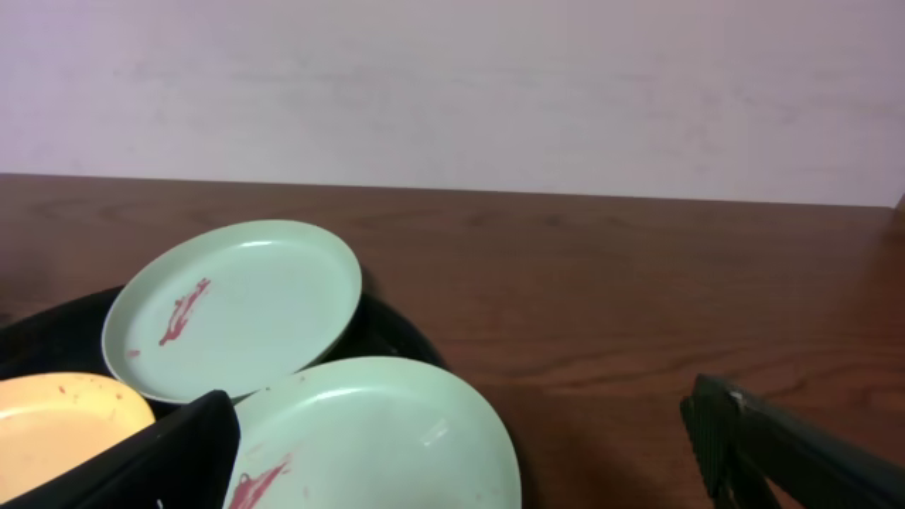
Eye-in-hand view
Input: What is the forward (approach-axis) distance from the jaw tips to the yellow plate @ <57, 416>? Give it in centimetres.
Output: Approx. 14.1 centimetres
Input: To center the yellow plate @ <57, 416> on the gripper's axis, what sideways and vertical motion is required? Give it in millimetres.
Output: Left: 244 millimetres; down: 139 millimetres
